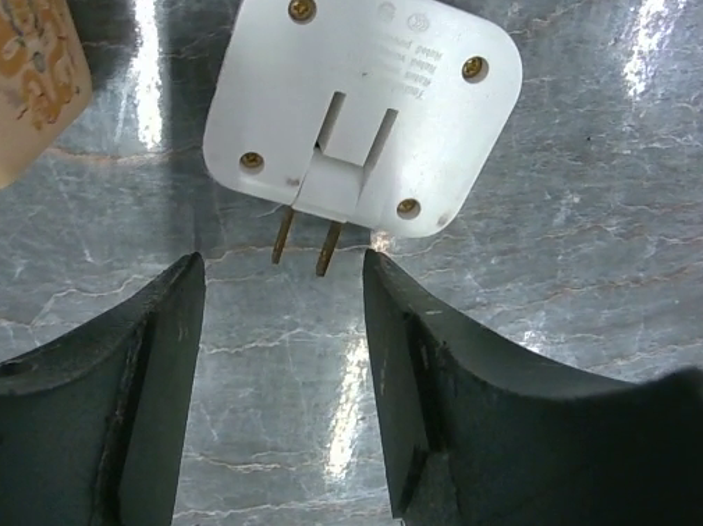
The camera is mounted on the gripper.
Looking down from my wrist, is the white plug off to my left?
(a) Yes
(b) No
Answer: (b) No
